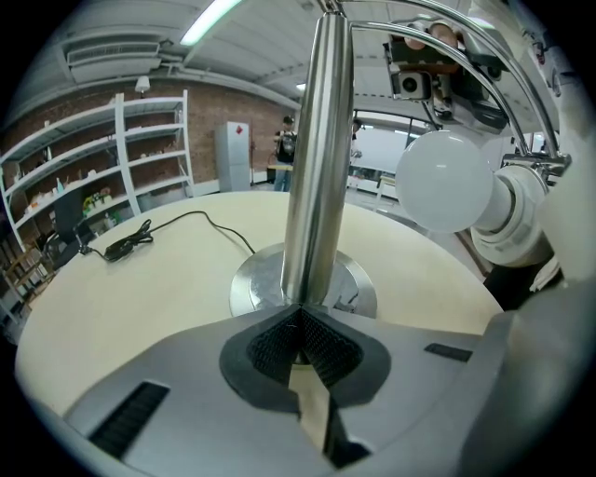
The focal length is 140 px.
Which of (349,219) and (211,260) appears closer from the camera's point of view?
(211,260)

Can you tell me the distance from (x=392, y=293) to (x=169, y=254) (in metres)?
0.34

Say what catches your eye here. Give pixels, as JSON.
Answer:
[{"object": "upright pole", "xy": [317, 159]}]

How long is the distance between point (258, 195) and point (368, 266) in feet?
1.36

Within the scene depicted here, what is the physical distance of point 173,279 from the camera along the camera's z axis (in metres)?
0.15

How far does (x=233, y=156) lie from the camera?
242.9cm

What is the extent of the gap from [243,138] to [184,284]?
3.25m

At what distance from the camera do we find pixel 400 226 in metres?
0.33

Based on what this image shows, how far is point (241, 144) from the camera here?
2464mm

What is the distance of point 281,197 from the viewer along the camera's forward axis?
0.46 meters

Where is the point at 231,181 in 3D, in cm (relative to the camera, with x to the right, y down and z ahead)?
(-144.0, -113.9, 264.2)

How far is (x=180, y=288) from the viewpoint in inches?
5.45

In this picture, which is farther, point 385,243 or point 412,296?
point 385,243

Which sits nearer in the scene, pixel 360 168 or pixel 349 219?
pixel 349 219

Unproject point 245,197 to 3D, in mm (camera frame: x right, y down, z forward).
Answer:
(-182, -125, 437)

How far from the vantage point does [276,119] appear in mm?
3531

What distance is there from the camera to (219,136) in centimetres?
227.1

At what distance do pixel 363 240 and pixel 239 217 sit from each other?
0.903 feet
